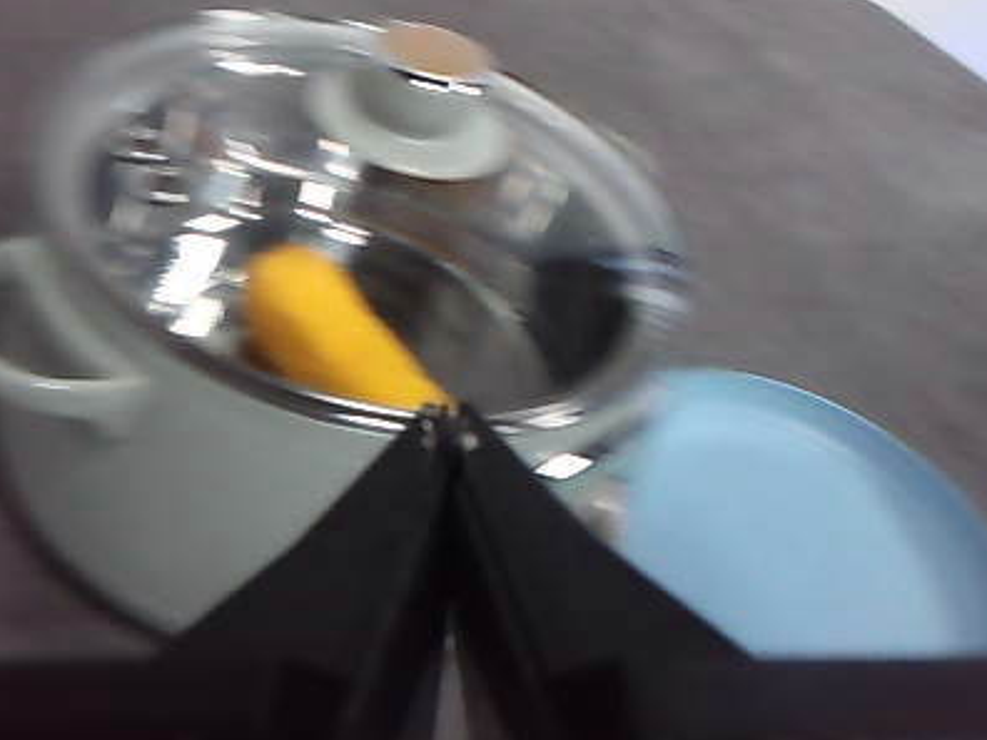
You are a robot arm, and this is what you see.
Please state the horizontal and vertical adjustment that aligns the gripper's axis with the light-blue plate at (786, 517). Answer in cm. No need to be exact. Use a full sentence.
In the end effector's frame, pointing the fingers straight at the light-blue plate at (786, 517) calls for a shift of 16 centimetres to the right and 24 centimetres down.
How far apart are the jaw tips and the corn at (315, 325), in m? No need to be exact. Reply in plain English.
Straight-line range from the fingertips to the corn at (315, 325): 0.29 metres.
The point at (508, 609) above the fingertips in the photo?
No.
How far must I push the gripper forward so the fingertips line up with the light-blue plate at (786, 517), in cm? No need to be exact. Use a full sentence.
To be level with the light-blue plate at (786, 517), the gripper must still advance 33 centimetres.
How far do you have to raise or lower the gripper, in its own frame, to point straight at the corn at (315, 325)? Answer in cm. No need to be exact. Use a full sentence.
The up/down move of the end effector in its own frame that lines it up with the corn at (315, 325) is 11 centimetres down.
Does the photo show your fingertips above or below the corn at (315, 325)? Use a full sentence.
The fingertips appear below the corn at (315, 325) in the photo.
